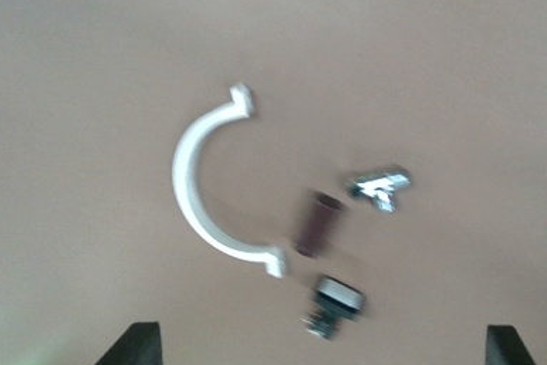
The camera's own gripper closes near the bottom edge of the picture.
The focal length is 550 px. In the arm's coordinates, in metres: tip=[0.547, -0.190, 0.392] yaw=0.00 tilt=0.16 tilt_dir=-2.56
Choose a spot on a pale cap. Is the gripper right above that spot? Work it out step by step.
Pale cap: pixel (336, 304)
Going straight down, the gripper lands at: (399, 142)
Error right in the image ≈ -0.064 m
Error up in the image ≈ -0.166 m
Image right, in the arm's axes = (cos(yaw), sin(yaw)) = (cos(0.00), sin(0.00)) = (1.000, 0.000)
Image up, in the arm's axes = (-sin(yaw), cos(yaw)) = (0.000, 1.000)
Move = error right × image right + error up × image up = -0.064 × (1.000, 0.000) + (-0.166) × (0.000, 1.000) = (-0.064, -0.166) m
New position = tip + move = (0.547, -0.190) + (-0.064, -0.166) = (0.483, -0.356) m
Length of the move = √((-0.064)² + (-0.166)²) = 0.178 m
Lined up (within 0.02 m)? 0.178 ≥ 0.02, so no
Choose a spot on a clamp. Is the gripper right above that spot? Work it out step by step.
Clamp: pixel (193, 196)
Going straight down, the gripper lands at: (399, 142)
Error right in the image ≈ -0.217 m
Error up in the image ≈ -0.059 m
Image right, in the arm's axes = (cos(yaw), sin(yaw)) = (cos(0.00), sin(0.00)) = (1.000, 0.000)
Image up, in the arm's axes = (-sin(yaw), cos(yaw)) = (0.000, 1.000)
Move = error right × image right + error up × image up = -0.217 × (1.000, 0.000) + (-0.059) × (0.000, 1.000) = (-0.217, -0.059) m
New position = tip + move = (0.547, -0.190) + (-0.217, -0.059) = (0.330, -0.249) m
Length of the move = √((-0.217)² + (-0.059)²) = 0.225 m
Lined up (within 0.02 m)? 0.225 ≥ 0.02, so no
